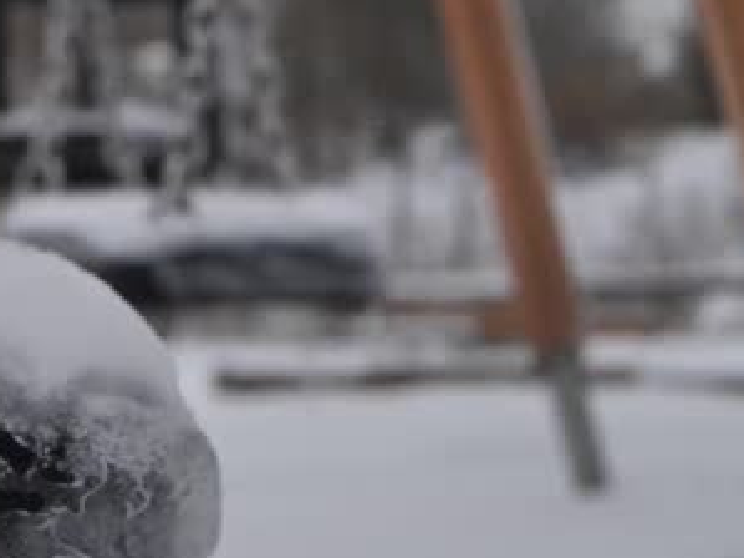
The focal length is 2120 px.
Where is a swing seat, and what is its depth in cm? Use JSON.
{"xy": [207, 245], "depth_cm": 226.8}
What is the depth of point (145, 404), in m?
1.31
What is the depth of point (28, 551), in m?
1.28
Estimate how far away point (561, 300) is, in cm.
257.5
